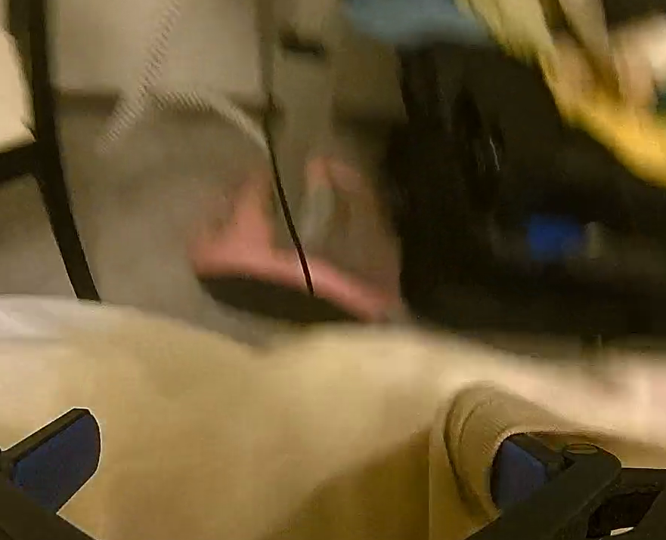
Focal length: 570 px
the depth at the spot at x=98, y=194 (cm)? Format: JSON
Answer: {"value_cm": 97.4}
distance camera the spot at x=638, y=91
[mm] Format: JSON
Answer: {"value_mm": 597}
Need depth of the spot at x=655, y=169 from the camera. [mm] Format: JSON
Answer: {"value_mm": 571}
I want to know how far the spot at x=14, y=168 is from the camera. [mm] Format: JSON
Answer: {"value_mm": 610}
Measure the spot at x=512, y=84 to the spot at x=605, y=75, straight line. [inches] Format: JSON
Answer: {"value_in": 5.4}
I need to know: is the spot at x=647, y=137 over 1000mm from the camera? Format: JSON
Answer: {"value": false}
